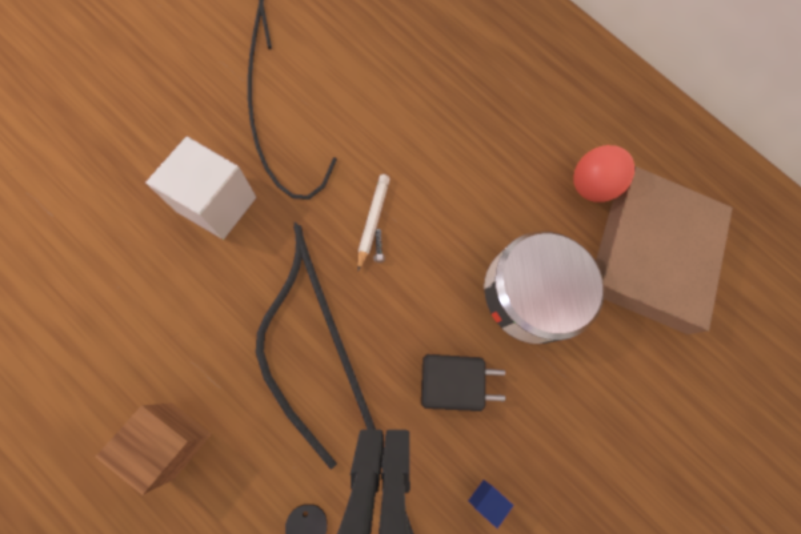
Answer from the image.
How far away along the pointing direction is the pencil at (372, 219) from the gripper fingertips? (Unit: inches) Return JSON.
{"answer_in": 6.9}
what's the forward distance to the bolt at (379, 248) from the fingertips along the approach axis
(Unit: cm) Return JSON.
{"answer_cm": 16.6}
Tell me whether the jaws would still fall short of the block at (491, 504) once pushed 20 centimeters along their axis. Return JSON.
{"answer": false}
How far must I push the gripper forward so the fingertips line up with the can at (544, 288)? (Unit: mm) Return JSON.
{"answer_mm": 136}
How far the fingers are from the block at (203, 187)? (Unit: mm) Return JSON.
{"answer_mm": 213}
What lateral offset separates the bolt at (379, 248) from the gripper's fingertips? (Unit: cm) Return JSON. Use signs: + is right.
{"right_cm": -1.5}
